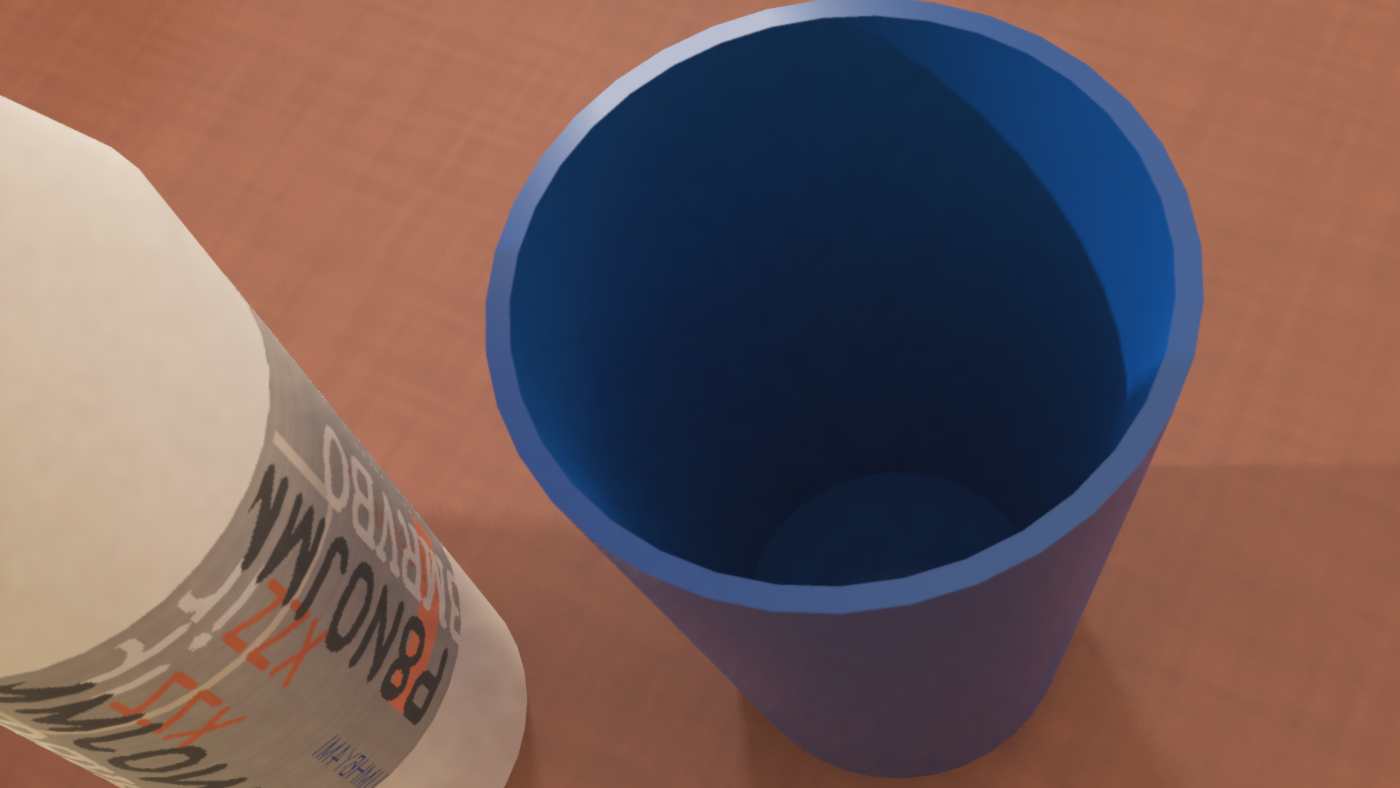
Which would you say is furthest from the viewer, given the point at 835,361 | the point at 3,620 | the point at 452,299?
the point at 452,299

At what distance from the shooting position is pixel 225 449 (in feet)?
0.593

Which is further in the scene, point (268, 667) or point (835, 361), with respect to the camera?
point (835, 361)

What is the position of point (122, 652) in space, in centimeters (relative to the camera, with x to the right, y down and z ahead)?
(-6.6, 2.9, 18.4)

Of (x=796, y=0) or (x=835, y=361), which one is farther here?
(x=796, y=0)

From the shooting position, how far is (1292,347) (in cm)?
29.7

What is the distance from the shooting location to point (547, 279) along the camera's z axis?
0.671 feet

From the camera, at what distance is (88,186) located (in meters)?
0.166

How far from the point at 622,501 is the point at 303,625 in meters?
0.045

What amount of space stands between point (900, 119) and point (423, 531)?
0.315 feet

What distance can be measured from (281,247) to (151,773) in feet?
0.518

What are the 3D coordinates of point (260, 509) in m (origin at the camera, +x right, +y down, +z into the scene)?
(-0.052, 0.014, 0.190)

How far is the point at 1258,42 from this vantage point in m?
0.330

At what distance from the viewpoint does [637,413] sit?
0.235 meters

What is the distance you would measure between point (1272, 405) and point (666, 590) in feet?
0.518

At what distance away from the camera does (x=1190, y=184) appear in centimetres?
31.7

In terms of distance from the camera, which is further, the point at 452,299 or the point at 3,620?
the point at 452,299

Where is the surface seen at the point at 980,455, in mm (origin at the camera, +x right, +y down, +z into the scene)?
(48, 11, 279)

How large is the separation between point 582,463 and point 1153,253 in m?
0.074

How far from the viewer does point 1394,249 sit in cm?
30.3

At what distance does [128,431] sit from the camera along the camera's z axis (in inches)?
6.46

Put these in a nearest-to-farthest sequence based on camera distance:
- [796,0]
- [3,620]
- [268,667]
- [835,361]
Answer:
[3,620] → [268,667] → [835,361] → [796,0]

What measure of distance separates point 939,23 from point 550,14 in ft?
0.596
